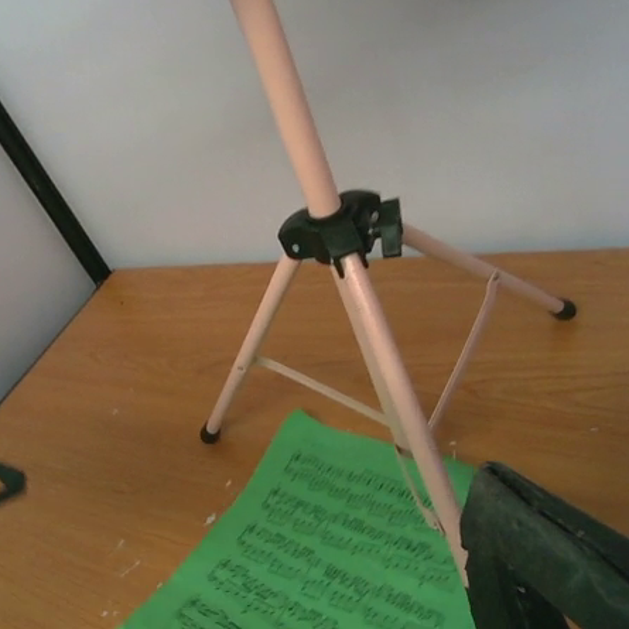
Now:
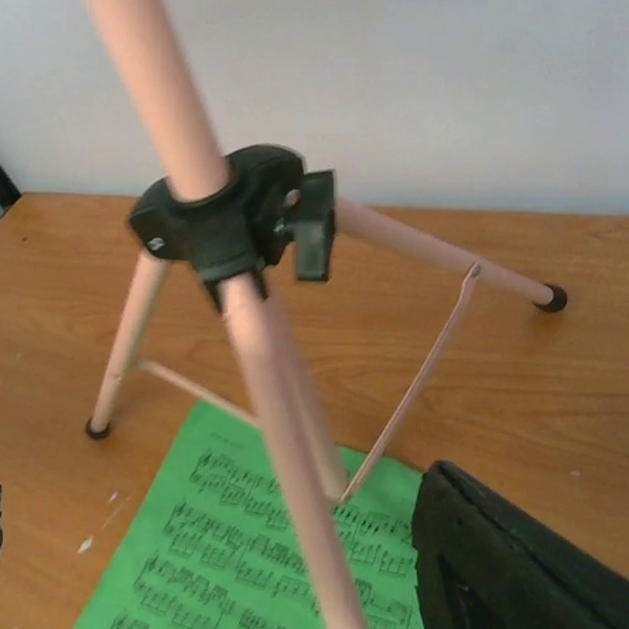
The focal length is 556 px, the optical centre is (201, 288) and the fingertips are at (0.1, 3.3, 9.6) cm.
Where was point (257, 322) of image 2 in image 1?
[365, 285]
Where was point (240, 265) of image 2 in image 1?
[353, 247]
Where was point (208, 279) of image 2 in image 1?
[335, 255]
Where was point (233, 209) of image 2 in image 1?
[347, 219]
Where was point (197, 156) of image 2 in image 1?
[325, 187]
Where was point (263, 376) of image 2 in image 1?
[371, 320]
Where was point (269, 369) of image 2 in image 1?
[374, 315]
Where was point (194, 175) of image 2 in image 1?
[324, 201]
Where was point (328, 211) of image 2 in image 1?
[398, 219]
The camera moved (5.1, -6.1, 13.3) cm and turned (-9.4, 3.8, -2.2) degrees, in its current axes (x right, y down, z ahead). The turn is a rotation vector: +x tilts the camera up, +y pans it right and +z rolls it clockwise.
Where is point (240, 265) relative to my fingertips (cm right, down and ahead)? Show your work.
In image 1: (353, 247)
Lens distortion: small
Without the rotation = (353, 247) rotated by (9.4, -3.8, 2.2) degrees = (320, 160)
Disparity in y = 160 - 265 = -105 px
Pixels from centre = 160 - 288 = -128 px
Depth = (focal length * move down - pixels from centre * move ahead) / disparity = (556 * (-6.1) - (-128) * 13.3) / (-105) = (-3391.6 - (-1702.4)) / (-105) = -1689.2 / (-105) = 16.1 cm
Right of the camera = (x - centre x) * depth / focal length = (240 - 201) * 16.1 / 556 = 1.1 cm
Down from the camera = (y - centre y) * depth / focal length = (265 - 288) * 16.1 / 556 = -0.7 cm
Offset = (right, down, depth) - fingertips = (1.1, -0.7, 16.1) - (0.1, 3.3, 9.6) = (1.0, -4.0, 6.5) cm
Between the fingers? no
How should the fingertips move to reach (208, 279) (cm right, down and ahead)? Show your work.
In image 1: (335, 255)
Lens distortion: small
Without the rotation = (335, 255) rotated by (9.4, -3.8, 2.2) degrees = (302, 167)
Disparity in y = 167 - 279 = -112 px
Pixels from centre = 167 - 288 = -121 px
Depth = (focal length * move down - pixels from centre * move ahead) / disparity = (556 * (-6.1) - (-121) * 13.3) / (-112) = (-3391.6 - (-1609.3)) / (-112) = -1782.3 / (-112) = 15.9 cm
Right of the camera = (x - centre x) * depth / focal length = (208 - 201) * 15.9 / 556 = 0.2 cm
Down from the camera = (y - centre y) * depth / focal length = (279 - 288) * 15.9 / 556 = -0.3 cm
Offset = (right, down, depth) - fingertips = (0.2, -0.3, 15.9) - (0.1, 3.3, 9.6) = (0.1, -3.6, 6.3) cm
Between the fingers? no
